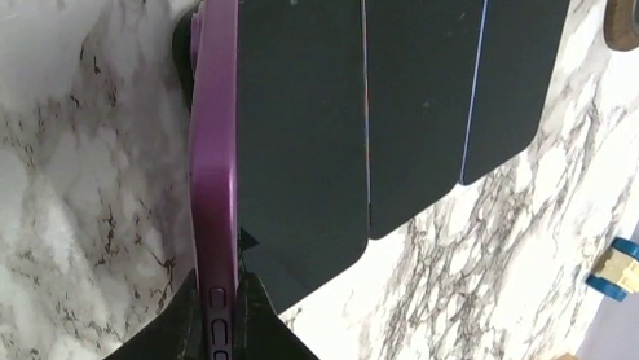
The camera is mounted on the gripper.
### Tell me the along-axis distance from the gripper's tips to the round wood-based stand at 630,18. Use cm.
approximately 20.9 centimeters

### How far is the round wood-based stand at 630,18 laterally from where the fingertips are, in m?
0.240 meters to the right

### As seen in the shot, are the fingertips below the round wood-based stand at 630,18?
yes

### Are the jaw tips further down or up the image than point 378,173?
down

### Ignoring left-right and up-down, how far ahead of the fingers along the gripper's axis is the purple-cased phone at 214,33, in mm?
approximately 9 millimeters

